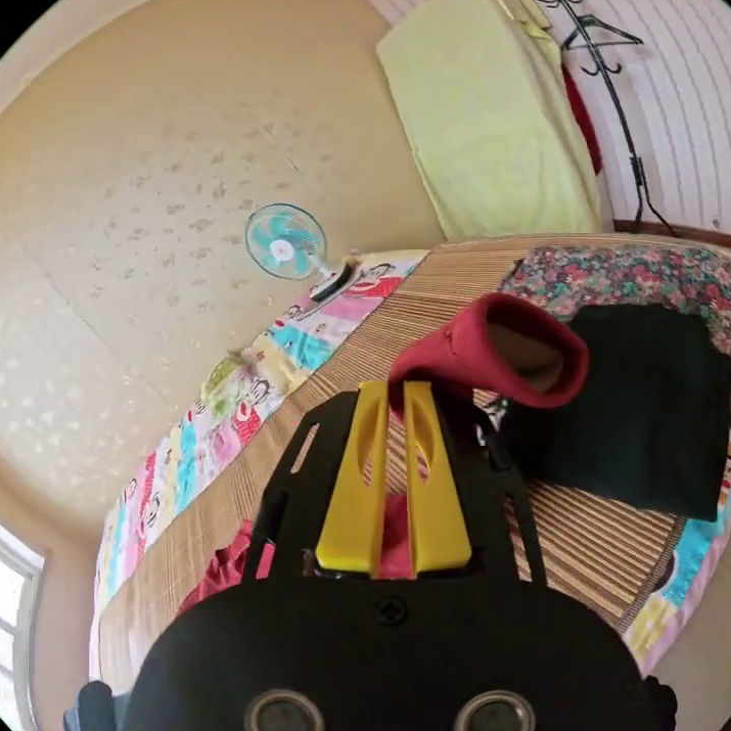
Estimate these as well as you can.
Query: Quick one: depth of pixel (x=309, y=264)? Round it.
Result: Close to 1.5 metres.
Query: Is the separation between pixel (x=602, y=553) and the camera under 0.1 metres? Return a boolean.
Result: false
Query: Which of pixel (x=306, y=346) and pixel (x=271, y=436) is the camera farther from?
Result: Probably pixel (x=306, y=346).
